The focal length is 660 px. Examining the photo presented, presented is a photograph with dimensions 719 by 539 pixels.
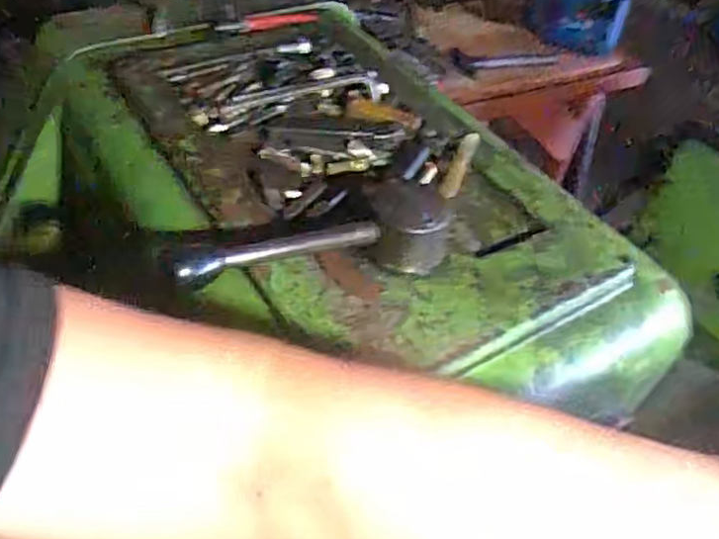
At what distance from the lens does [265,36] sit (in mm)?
721

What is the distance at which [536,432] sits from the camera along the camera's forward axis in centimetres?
29.9

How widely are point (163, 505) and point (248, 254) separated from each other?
0.699 ft

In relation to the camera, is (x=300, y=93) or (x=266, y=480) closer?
(x=266, y=480)

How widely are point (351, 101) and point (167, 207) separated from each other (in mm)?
215

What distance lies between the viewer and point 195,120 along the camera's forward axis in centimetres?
59.7

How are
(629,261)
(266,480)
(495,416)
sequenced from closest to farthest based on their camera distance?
1. (266,480)
2. (495,416)
3. (629,261)

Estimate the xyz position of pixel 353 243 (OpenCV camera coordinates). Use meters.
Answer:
(-0.005, -0.020, 0.477)

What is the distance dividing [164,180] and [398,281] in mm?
224

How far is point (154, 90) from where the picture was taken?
24.48 inches

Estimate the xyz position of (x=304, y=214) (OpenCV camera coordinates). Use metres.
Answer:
(-0.046, -0.046, 0.539)

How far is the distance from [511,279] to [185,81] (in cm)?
37.0

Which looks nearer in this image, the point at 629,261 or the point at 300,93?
the point at 629,261

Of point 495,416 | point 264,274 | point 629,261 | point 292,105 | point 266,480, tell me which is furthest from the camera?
point 292,105

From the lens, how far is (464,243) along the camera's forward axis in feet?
1.787

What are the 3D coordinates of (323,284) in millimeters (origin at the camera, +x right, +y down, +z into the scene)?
(-27, 9, 486)

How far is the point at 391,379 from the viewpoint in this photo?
0.293m

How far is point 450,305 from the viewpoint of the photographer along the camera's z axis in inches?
19.37

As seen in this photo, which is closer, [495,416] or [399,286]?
[495,416]

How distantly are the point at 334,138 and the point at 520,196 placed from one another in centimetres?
17.1

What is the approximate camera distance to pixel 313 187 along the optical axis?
1.831ft

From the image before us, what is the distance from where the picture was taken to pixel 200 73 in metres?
0.654

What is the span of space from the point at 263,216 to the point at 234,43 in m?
0.272
